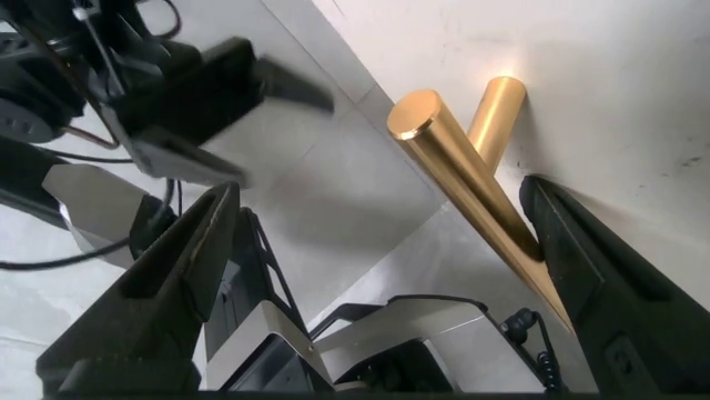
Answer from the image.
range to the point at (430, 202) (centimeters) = 89.0
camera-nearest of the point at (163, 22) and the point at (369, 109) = point at (163, 22)
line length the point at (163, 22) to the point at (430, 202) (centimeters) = 64.7
